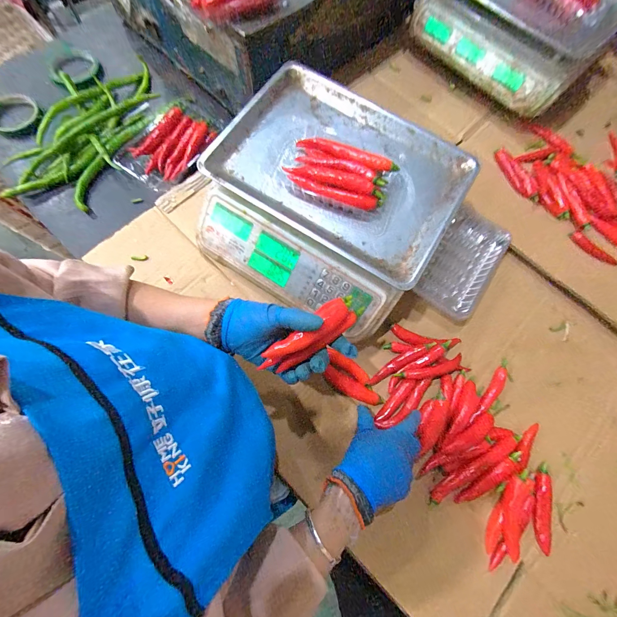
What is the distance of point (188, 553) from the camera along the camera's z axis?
0.527 feet

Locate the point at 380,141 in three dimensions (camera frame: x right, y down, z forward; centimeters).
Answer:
(11.1, -25.7, 43.6)

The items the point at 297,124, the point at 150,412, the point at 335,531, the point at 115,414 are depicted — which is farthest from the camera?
the point at 297,124

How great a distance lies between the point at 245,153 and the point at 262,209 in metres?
0.102

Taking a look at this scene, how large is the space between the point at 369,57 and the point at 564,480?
2.855ft

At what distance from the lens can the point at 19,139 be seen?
0.512m

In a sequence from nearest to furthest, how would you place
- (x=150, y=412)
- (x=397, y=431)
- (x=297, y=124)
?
(x=150, y=412) → (x=397, y=431) → (x=297, y=124)

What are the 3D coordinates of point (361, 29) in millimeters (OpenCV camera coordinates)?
(104, -546, 554)

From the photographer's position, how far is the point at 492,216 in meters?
0.490

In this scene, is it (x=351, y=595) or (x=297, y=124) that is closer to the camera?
(x=297, y=124)

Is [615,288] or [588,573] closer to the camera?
[588,573]

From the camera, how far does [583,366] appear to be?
45.9 centimetres

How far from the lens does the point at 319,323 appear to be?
0.287m

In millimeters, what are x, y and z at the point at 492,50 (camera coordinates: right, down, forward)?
(351, -491, 540)

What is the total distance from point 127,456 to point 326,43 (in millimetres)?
696

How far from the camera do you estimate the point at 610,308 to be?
18.68 inches

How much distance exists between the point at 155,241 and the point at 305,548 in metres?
0.485

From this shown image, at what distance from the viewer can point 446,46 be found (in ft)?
1.856

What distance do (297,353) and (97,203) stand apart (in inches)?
18.13

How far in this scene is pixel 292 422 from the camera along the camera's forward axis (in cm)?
42.4

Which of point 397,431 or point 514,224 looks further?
point 514,224

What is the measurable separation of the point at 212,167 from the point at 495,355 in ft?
1.707

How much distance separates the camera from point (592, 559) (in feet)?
1.273
